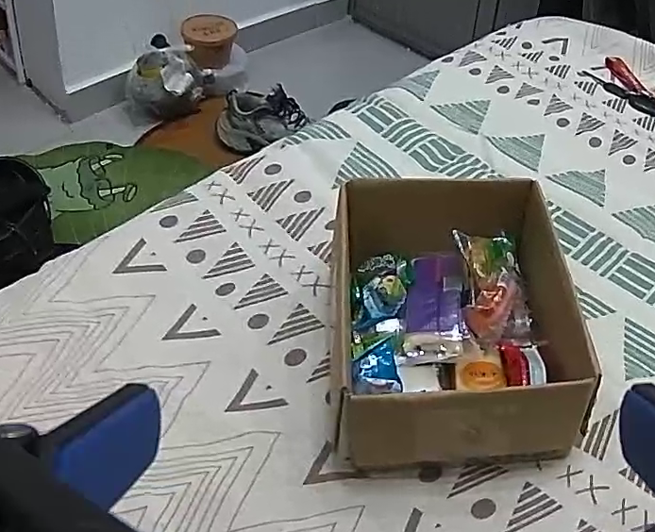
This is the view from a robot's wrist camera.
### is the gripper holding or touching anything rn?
No, nothing.

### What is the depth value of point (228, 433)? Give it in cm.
48.3

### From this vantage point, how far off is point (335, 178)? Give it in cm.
69.6

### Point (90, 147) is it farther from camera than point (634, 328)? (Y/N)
Y

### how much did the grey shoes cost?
I can't tell the price of the shoes from a photo.

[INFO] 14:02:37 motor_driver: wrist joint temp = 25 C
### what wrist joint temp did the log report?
The log reported a wrist joint temp of 25 C.

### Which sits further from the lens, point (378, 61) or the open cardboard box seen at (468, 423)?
point (378, 61)

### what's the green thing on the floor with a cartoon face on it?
It looks like a floor mat or rug.

